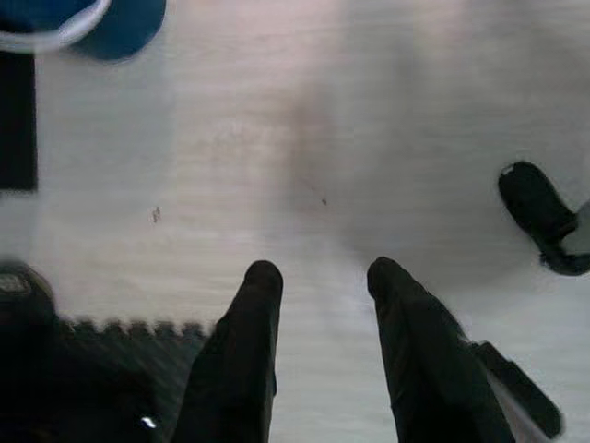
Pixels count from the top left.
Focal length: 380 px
**Question:** What's the distance from my viewpoint to the surface at (211, 236) (meters)? Tell me briefly.
**Answer:** The depth of the surface at (211, 236) is 0.602 metres.

**Question:** So how far away from us is the surface at (499, 411) in this picture (meters)? Answer in a sentence.
**Answer:** The distance from the camera to the surface at (499, 411) comes out to 0.062 metres.

**Question:** Less than 0.04 metres from the camera: is that where the surface at (418, 323) is?
**Answer:** No.

**Question:** The surface at (418, 323) from the surface at (319, 126), distance (meters)? Answer in a sentence.
**Answer:** The vector from the surface at (418, 323) to the surface at (319, 126) has a length of 0.522 metres.

**Question:** How much farther from the viewer is the surface at (258, 169) than the surface at (416, 322) (meters)? Answer in a sentence.
**Answer:** From the camera, the surface at (258, 169) is more distant than the surface at (416, 322) by 0.512 metres.

